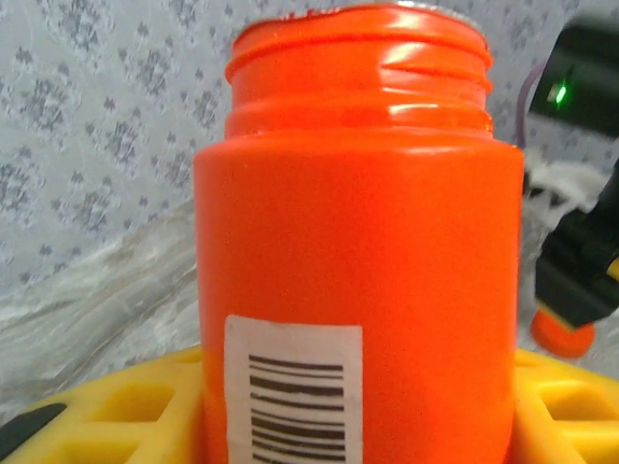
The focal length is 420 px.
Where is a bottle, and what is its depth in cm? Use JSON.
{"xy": [361, 259], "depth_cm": 4.7}
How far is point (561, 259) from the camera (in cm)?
31.1
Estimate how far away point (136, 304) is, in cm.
41.6
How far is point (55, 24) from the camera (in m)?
0.389
